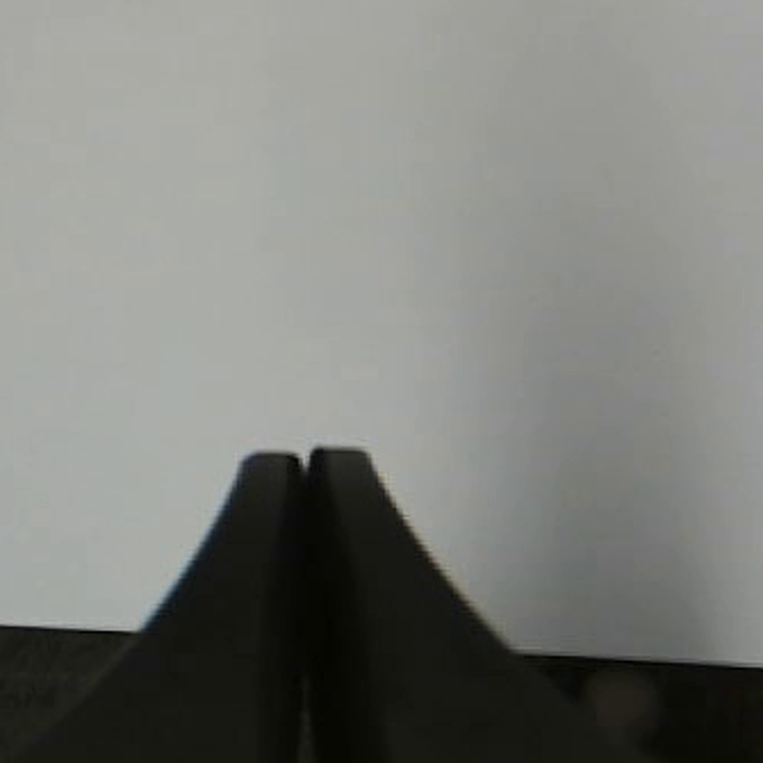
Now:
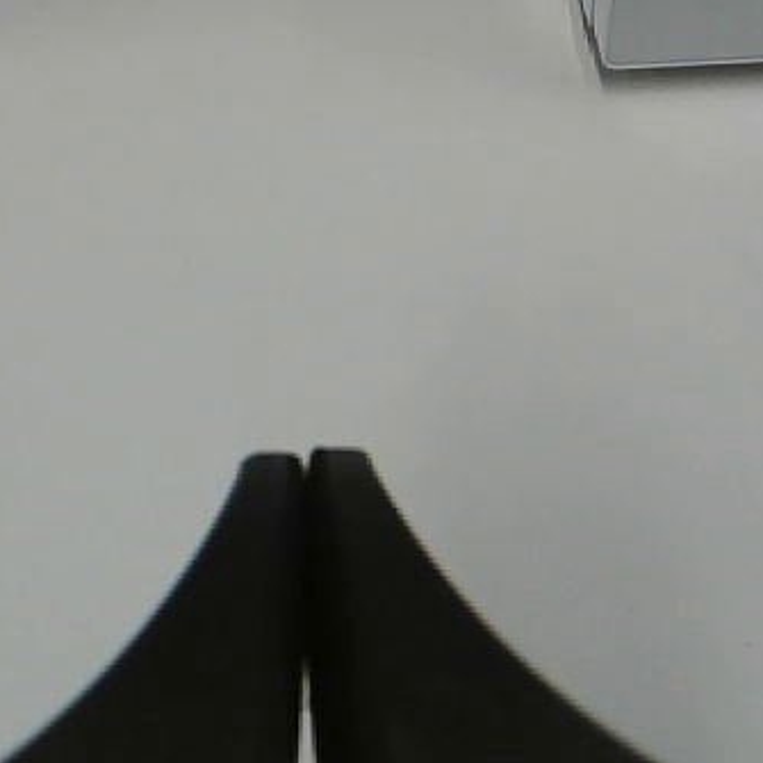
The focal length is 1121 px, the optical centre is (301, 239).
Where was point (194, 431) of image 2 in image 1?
[234, 163]
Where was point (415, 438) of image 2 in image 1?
[463, 173]
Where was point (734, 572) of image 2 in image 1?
out of view
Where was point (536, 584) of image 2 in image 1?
[579, 329]
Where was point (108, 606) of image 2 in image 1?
[160, 345]
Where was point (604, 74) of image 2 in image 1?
out of view
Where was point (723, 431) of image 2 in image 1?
out of view
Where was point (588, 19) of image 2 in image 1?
out of view
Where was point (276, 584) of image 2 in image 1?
on the gripper
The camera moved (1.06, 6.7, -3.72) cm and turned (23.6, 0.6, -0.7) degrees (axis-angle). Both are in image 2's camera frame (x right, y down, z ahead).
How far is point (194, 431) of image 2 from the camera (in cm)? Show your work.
In image 1: (234, 163)
Lens distortion: small
Without the rotation = (234, 163) rotated by (-23.6, -0.6, 0.7) degrees = (216, 640)
Parallax in y = 640 - 431 = 209 px
Pixels from centre = 640 - 239 = 401 px
Depth = (focal length * move down - pixels from centre * move ahead) / parallax = (1121 * 6.7 - 401 * (-3.72)) / 209 = (7510.7 - (-1491.72)) / 209 = 9002.42 / 209 = 43.1 cm
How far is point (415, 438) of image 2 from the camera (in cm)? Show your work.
In image 1: (463, 173)
Lens distortion: small
Without the rotation = (463, 173) rotated by (-23.6, -0.6, 0.7) degrees = (459, 654)
Parallax in y = 654 - 438 = 216 px
Pixels from centre = 654 - 239 = 415 px
Depth = (focal length * move down - pixels from centre * move ahead) / parallax = (1121 * 6.7 - 415 * (-3.72)) / 216 = (7510.7 - (-1543.8)) / 216 = 9054.5 / 216 = 41.9 cm
